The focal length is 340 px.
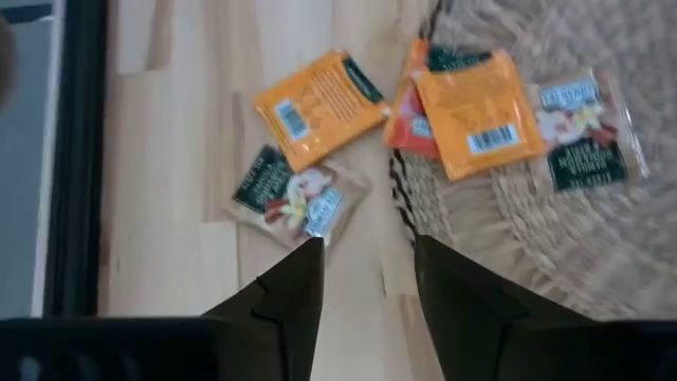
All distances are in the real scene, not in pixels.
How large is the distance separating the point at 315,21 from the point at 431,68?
0.302ft

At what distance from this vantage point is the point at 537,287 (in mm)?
202

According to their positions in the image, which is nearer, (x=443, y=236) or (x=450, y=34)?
(x=443, y=236)

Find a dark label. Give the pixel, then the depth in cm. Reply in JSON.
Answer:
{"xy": [263, 181], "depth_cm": 22.5}

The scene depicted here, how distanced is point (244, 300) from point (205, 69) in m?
0.23

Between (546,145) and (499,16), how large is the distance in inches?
3.78

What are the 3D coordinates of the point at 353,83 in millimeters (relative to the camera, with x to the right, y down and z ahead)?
(9, -75, 231)

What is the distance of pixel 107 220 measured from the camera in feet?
0.76

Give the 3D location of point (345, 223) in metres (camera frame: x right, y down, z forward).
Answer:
(0.003, 0.019, 0.219)

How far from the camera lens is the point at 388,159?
22.5 cm

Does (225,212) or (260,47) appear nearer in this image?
(225,212)

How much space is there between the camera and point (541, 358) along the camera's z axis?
50 millimetres

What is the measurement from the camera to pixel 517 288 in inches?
2.76

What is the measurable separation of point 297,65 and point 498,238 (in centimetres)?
17.7

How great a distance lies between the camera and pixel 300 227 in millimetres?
217

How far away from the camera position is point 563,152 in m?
0.21

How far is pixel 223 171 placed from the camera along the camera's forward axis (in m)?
0.23

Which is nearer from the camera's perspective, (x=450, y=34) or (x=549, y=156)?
(x=549, y=156)
